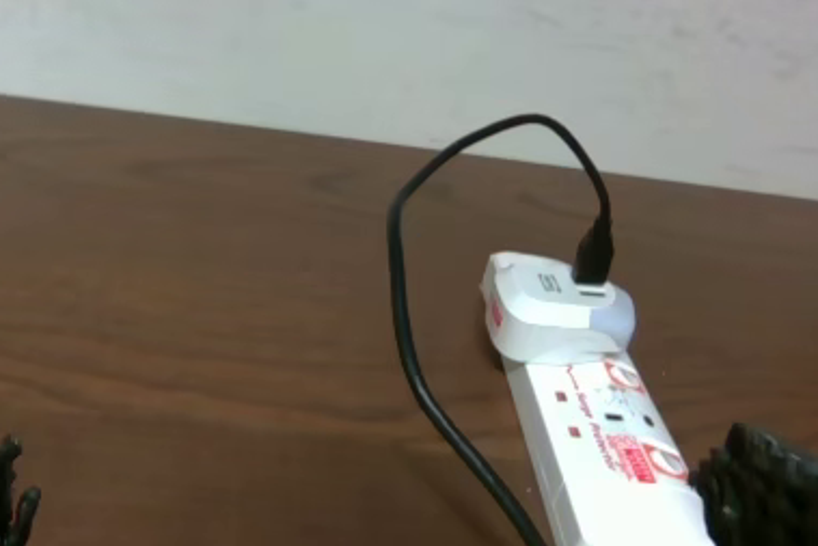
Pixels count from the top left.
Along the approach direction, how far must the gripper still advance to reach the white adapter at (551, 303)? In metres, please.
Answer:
0.224 metres from the fingertips.
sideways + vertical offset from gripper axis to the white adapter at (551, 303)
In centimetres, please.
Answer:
The in-plane displacement from the gripper axis to the white adapter at (551, 303) amounts to 9.8 centimetres right and 9.6 centimetres down.
